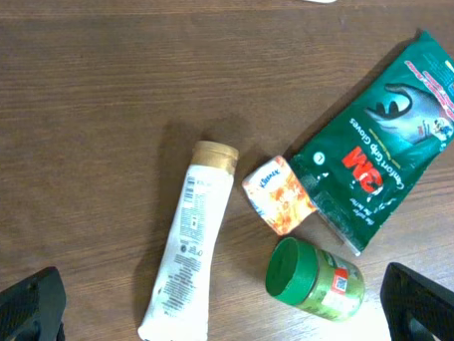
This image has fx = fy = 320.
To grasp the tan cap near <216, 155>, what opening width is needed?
The real width of the tan cap near <216, 155> is roughly 2.4 centimeters.
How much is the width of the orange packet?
The orange packet is roughly 5.6 centimeters across.
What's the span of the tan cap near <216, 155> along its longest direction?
The estimate for the length of the tan cap near <216, 155> is 4.6 centimeters.
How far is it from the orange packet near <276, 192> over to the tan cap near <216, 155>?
A straight line from the orange packet near <276, 192> to the tan cap near <216, 155> would be 8.1 centimeters long.
